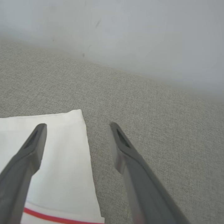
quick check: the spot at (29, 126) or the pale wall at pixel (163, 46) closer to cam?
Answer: The spot at (29, 126)
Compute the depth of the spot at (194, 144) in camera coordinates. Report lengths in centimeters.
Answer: 18.4 cm
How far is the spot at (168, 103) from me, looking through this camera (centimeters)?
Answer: 22.1 cm
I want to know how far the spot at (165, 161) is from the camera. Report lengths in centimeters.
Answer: 16.3 cm
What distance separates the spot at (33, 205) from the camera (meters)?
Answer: 0.113 m
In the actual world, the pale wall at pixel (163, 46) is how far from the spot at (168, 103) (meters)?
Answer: 0.206 m
